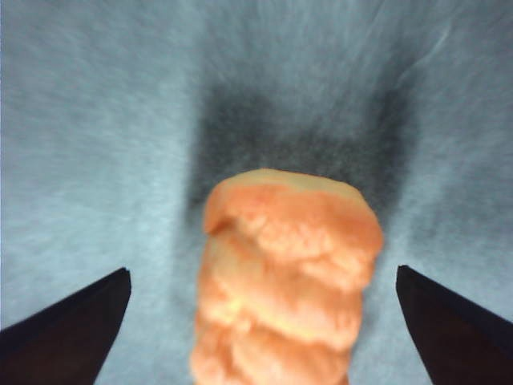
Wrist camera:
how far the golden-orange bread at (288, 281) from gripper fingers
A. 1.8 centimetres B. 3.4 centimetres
A.
